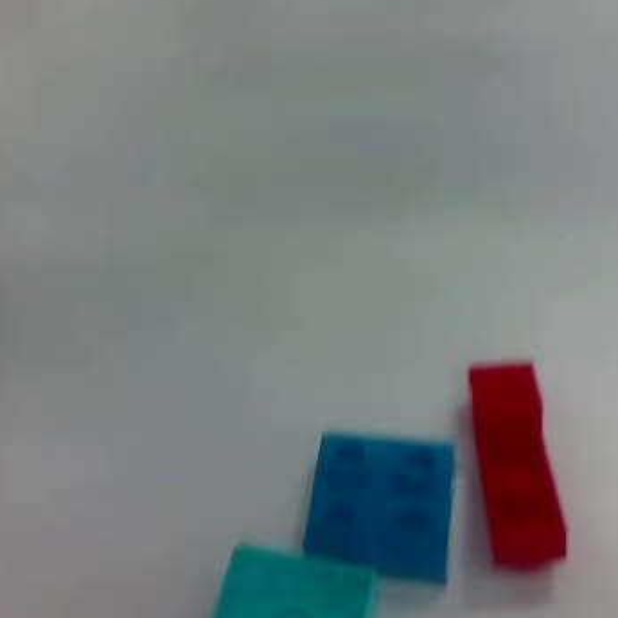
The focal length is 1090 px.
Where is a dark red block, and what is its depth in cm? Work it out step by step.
Position in the image: (520, 498)
Opposite edges: (480, 471), (547, 460)
Apparent span = sqrt((547 - 480)^2 + (471 - 460)^2) = 68 px
Real span ≈ 1.5 cm
Distance from the camera = focal length * real span / apparent span = 1090 * 1.5 / 68 = 24.0 cm
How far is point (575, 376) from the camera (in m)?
0.268
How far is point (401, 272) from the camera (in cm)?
29.6
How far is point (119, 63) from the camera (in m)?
0.371
